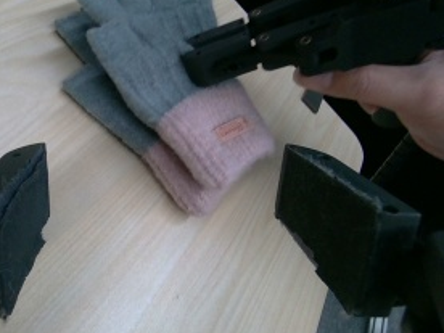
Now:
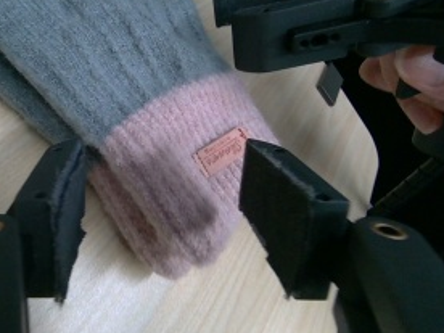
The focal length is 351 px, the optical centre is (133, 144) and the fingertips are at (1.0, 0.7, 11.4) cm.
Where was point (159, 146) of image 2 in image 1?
[192, 122]
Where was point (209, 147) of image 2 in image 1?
[223, 126]
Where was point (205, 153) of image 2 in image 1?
[219, 130]
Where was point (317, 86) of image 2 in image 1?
[302, 99]
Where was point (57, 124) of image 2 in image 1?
[126, 122]
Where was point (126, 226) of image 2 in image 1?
[170, 183]
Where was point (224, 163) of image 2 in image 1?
[231, 136]
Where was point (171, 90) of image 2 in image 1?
[198, 91]
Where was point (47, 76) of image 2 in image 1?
[129, 86]
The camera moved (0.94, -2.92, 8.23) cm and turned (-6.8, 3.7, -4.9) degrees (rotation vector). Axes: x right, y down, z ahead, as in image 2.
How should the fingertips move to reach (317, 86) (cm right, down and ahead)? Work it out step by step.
Match in image 1: (302, 99)
Lens distortion: small
Corrected for the turn = (302, 99) rotated by (6.8, -3.7, 4.9) degrees = (283, 71)
Shift in x = 283 - 317 = -34 px
Pixels from centre = 283 - 133 = 150 px
Depth = (focal length · move right - pixels from centre · move ahead) / shift = (351 · 0.94 - 150 · 8.23) / (-34) = (329.94 - 1234.5) / (-34) = -904.56 / (-34) = 26.6 cm
Right of the camera ≈ 14.1 cm
Down from the camera ≈ -4.5 cm
From the fingertips = (right, down, depth) - fingertips = (14.1, -4.5, 26.6) - (1.0, 0.7, 11.4) = (13.1, -5.2, 15.2) cm
Would the fingertips close on that exact spot? no
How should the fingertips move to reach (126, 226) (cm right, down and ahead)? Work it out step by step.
Match in image 1: (170, 183)
Lens distortion: small
Corrected for the turn = (170, 183) rotated by (6.8, -3.7, 4.9) degrees = (145, 143)
Shift in y = 143 - 226 = -83 px
Pixels from centre = 143 - 144 = -1 px
Depth = (focal length · move down - pixels from centre · move ahead) / shift = (351 · (-2.92) - (-1) · 8.23) / (-83) = (-1024.92 - (-8.23)) / (-83) = -1016.69 / (-83) = 12.2 cm
Right of the camera = (x - centre x) · depth / focal length = (126 - 133) · 12.2 / 351 = -0.2 cm
Down from the camera = (y - centre y) · depth / focal length = (226 - 144) · 12.2 / 351 = 2.9 cm
From the fingertips = (right, down, depth) - fingertips = (-0.2, 2.9, 12.2) - (1.0, 0.7, 11.4) = (-1.2, 2.2, 0.8) cm
Would the fingertips close on that exact spot? no
